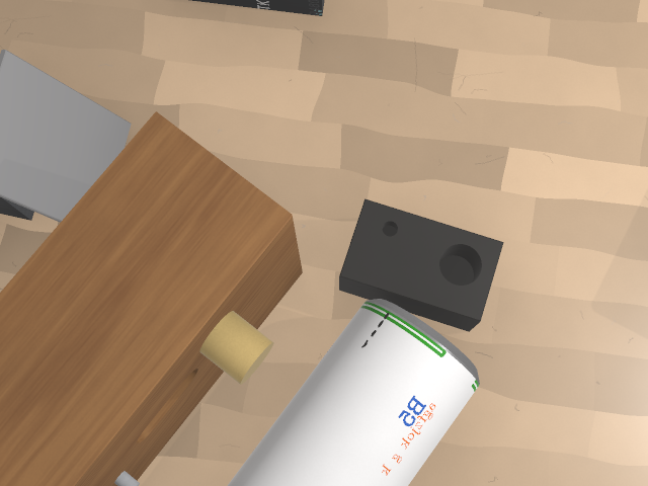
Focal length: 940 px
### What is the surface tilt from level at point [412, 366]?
roughly 5 degrees

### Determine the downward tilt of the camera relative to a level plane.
roughly 78 degrees

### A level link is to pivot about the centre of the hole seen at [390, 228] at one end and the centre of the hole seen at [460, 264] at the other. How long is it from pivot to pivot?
roughly 38 mm

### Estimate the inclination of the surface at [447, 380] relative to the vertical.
roughly 56 degrees

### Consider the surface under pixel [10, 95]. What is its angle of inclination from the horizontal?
roughly 59 degrees

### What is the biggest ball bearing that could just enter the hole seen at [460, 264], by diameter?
roughly 20 mm

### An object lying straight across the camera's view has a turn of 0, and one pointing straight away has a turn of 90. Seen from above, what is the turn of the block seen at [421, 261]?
roughly 18 degrees

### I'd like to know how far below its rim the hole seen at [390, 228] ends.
roughly 9 mm

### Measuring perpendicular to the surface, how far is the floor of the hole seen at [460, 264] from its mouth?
roughly 26 mm

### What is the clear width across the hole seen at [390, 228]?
roughly 8 mm

